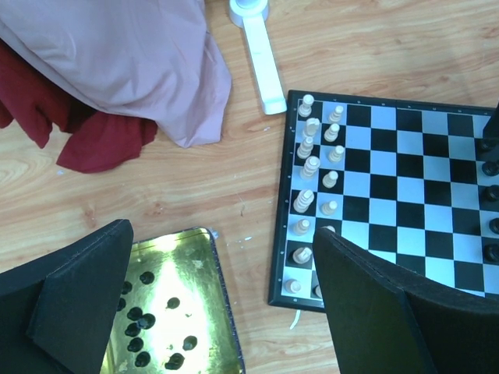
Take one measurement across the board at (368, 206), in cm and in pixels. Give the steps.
Physical span ≈ 25.3 cm
Opposite edges: (277, 198), (493, 218)
Span in pixels = √((493 − 277)² + (218 − 198)²) = 217 px
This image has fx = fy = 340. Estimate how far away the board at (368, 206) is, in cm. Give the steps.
Depth = focal length × physical span / span in pixels = 340 × 25.3 / 217 = 39.6 cm
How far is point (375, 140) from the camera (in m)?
0.43
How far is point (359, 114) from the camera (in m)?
0.44
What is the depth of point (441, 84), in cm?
46.2
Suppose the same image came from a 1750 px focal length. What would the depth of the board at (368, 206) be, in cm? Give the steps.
Depth = focal length × physical span / span in pixels = 1750 × 25.3 / 217 = 204.0 cm
